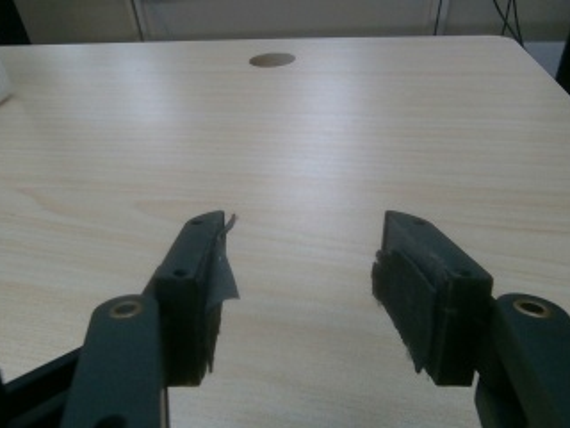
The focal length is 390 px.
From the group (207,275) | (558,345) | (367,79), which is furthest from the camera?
(367,79)

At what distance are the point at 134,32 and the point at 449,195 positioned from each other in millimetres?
1709

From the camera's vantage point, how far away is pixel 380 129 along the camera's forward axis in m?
0.34

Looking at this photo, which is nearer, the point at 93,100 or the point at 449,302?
the point at 449,302

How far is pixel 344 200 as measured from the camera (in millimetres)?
260

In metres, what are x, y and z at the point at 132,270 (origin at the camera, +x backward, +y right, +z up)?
(-0.217, -0.087, -0.032)

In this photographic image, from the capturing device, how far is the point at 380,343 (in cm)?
17.5

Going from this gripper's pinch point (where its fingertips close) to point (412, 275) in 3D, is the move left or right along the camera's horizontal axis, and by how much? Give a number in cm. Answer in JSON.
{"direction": "right", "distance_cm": 2.5}

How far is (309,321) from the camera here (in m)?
0.18

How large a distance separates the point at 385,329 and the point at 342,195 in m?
0.11

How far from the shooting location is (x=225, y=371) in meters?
0.17

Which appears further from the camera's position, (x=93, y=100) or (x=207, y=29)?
(x=207, y=29)

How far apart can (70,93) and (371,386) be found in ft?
1.54

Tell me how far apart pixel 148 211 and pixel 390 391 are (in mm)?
185

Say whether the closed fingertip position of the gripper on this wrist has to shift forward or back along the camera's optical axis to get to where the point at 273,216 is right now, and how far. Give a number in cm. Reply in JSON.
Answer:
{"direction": "forward", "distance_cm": 13.7}

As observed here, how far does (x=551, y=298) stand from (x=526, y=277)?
15 mm

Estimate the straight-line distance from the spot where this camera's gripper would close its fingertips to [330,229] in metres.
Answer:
0.13

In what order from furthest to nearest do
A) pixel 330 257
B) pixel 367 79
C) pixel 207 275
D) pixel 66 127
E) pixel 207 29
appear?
pixel 207 29
pixel 367 79
pixel 66 127
pixel 330 257
pixel 207 275

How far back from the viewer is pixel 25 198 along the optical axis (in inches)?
11.02

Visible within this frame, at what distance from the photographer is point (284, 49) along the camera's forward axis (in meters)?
0.54

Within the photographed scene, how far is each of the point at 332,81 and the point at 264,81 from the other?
7.7 centimetres

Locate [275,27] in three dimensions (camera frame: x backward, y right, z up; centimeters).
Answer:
(-148.5, -3.9, 71.7)

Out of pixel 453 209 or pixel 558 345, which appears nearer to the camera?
pixel 558 345

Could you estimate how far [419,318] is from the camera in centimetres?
8.6

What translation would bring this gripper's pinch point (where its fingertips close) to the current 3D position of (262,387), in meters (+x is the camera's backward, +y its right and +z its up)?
(-0.047, -0.013, -0.066)

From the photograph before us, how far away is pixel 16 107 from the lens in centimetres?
42.7

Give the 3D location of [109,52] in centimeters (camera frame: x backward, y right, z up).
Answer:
(-58.5, -27.2, 25.0)
